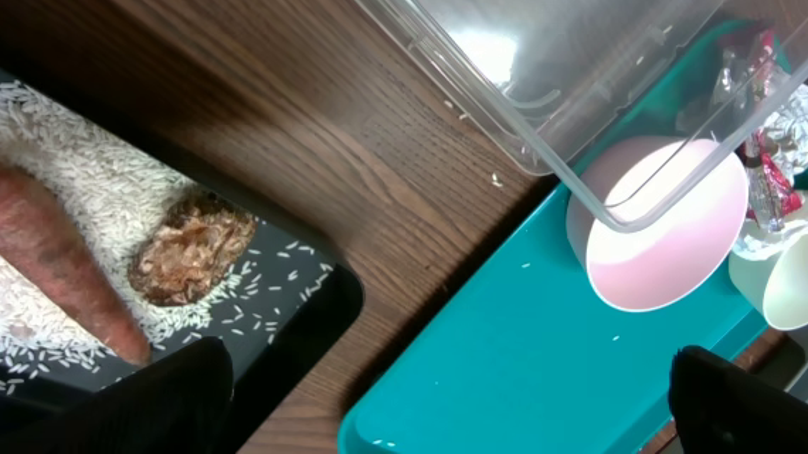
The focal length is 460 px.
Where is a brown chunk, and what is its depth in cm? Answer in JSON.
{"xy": [197, 243], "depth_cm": 21.8}
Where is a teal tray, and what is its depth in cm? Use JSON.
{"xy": [528, 375], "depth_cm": 37.1}
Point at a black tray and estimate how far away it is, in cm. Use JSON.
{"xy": [319, 312], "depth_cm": 27.1}
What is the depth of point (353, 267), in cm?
28.1
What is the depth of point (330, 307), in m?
0.27
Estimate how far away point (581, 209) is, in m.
0.29
